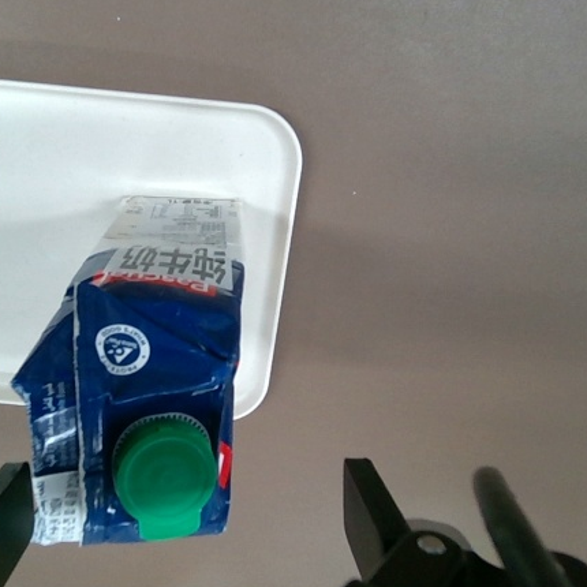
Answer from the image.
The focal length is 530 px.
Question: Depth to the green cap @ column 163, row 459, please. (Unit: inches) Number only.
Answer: 6

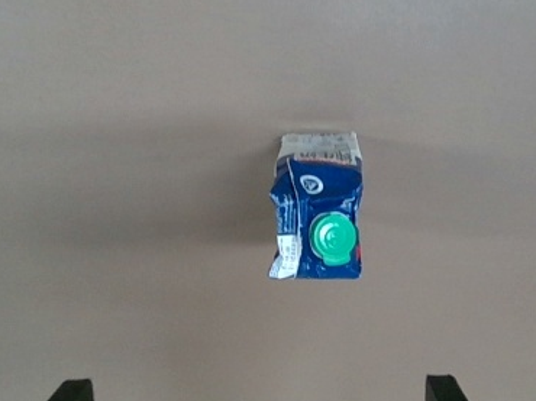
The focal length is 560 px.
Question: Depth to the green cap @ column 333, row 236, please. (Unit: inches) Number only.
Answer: 15

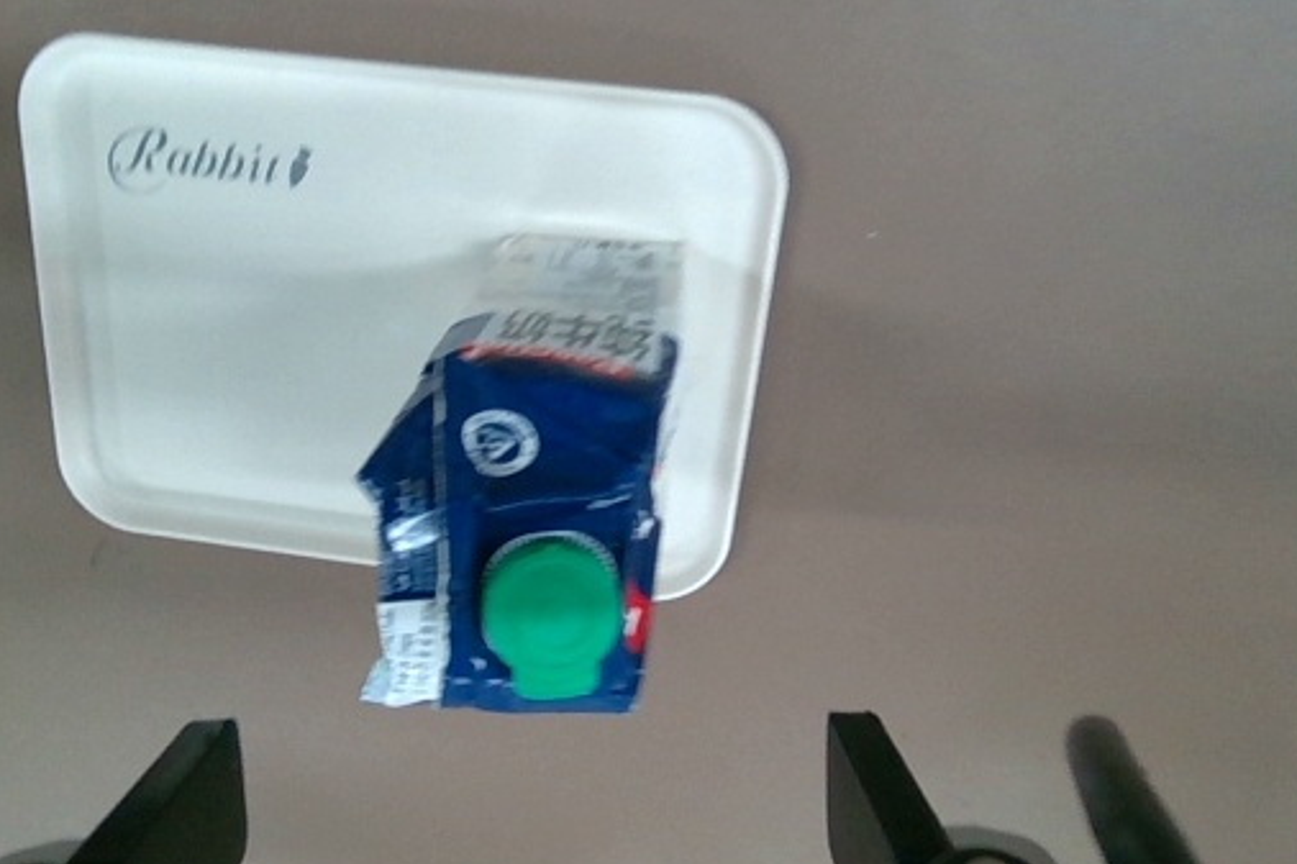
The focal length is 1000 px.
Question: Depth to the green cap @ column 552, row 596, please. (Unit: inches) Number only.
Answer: 9

